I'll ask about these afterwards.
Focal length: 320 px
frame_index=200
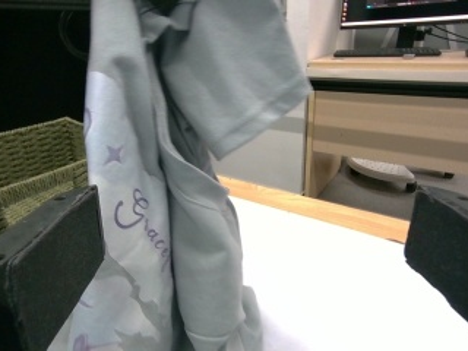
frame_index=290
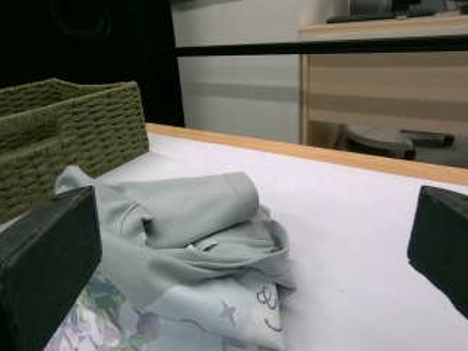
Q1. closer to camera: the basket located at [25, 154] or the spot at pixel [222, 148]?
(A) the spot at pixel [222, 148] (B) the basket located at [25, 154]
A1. B

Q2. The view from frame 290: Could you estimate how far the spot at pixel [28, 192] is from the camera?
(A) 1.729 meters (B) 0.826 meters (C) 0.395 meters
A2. C

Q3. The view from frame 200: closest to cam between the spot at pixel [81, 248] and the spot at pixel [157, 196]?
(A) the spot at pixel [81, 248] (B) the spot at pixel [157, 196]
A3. A

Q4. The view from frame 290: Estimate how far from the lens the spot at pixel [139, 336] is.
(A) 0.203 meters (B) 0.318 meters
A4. A

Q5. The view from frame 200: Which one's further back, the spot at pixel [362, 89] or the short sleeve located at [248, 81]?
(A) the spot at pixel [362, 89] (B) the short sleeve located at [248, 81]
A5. A

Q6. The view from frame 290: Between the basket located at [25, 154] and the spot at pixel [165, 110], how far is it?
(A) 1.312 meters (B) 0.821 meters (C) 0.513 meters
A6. A

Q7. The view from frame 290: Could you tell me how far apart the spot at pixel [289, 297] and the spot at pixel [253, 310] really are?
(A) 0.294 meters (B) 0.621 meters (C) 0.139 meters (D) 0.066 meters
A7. D

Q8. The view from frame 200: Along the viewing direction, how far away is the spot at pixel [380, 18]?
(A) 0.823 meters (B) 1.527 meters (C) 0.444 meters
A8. B

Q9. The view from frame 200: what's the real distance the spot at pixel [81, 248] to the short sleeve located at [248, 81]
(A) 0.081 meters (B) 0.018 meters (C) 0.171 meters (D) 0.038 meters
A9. C

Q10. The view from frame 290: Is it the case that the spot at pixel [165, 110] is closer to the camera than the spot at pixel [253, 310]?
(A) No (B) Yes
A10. A

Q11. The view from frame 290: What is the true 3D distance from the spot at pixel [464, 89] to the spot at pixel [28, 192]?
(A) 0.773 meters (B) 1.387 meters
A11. B

